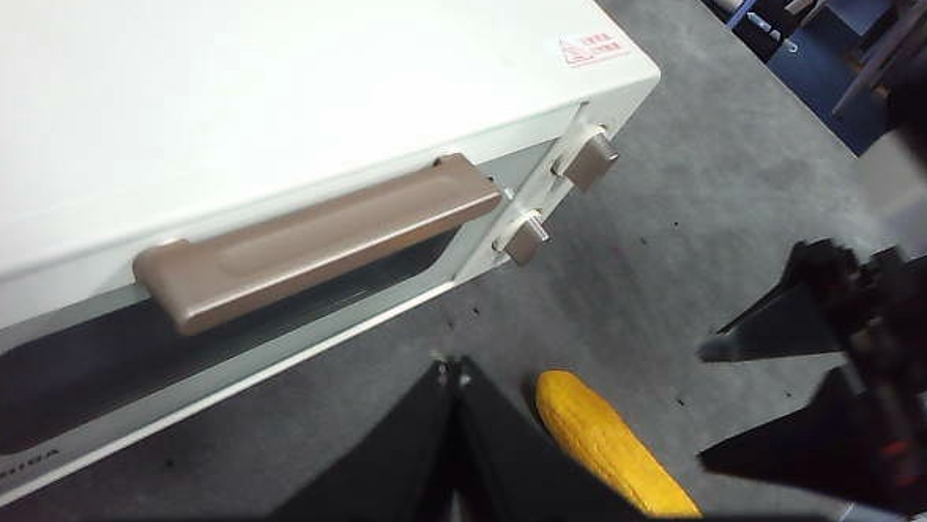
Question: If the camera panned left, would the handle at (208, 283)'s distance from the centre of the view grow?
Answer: no

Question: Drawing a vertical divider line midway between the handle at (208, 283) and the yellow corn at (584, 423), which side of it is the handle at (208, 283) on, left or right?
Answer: left

